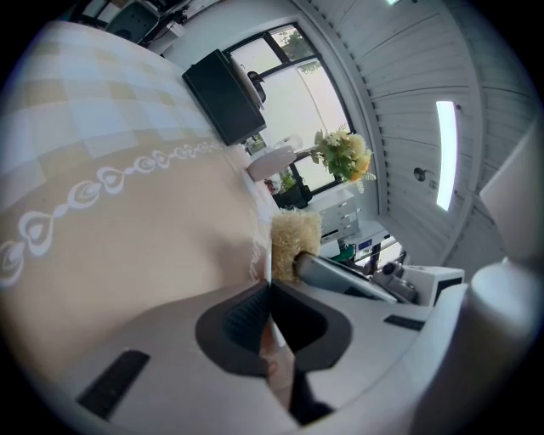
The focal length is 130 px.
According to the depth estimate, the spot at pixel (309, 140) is 223.1 cm from the camera.
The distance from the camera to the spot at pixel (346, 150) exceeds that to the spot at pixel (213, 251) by 12.9 cm.
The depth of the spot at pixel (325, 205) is 226.0 cm.
